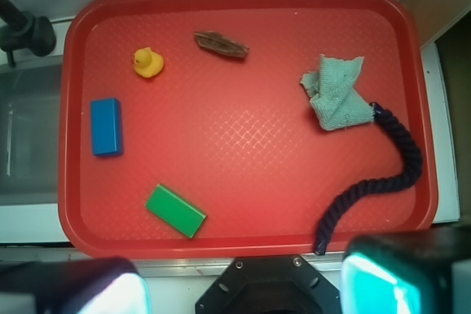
To push the yellow duck aside, should the gripper travel along the left or right part of the frame?
a) left
b) right
a)
Measured horizontally, which side edge of the photo is a shorter distance from the yellow duck: left or right?
a) right
b) left
b)
If a loop walks image rows from top to bottom, which of the blue block at pixel column 107, row 127 or the yellow duck does it hit first?
a) the yellow duck
b) the blue block
a)
